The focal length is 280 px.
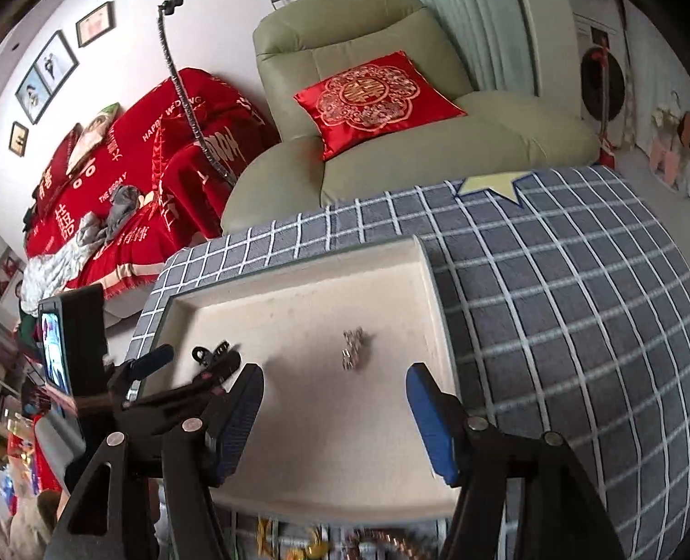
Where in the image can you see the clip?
[208, 356]

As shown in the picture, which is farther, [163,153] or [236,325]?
[163,153]

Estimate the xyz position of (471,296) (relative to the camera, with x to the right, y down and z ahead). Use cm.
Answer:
(10.5, 1.3, 21.6)

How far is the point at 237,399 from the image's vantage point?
0.086m

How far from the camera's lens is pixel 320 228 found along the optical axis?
337 millimetres

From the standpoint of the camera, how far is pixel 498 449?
60 millimetres

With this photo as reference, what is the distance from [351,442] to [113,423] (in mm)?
154

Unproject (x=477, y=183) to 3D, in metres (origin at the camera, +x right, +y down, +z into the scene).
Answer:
(0.163, -0.120, 0.303)

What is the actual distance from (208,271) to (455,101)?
0.919m

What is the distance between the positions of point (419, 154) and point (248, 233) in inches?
15.85

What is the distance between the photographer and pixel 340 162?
0.665 meters

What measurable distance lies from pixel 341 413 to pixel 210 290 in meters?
0.196

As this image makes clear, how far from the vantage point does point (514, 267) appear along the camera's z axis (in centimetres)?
21.8

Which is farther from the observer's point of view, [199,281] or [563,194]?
[199,281]

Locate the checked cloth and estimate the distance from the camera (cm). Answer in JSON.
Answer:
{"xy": [569, 307], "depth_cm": 17.7}

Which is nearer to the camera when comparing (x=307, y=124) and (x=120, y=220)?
(x=307, y=124)

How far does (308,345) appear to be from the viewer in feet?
0.757

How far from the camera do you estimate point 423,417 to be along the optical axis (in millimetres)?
89

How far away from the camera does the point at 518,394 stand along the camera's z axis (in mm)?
155

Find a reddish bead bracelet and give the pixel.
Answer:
(387, 552)
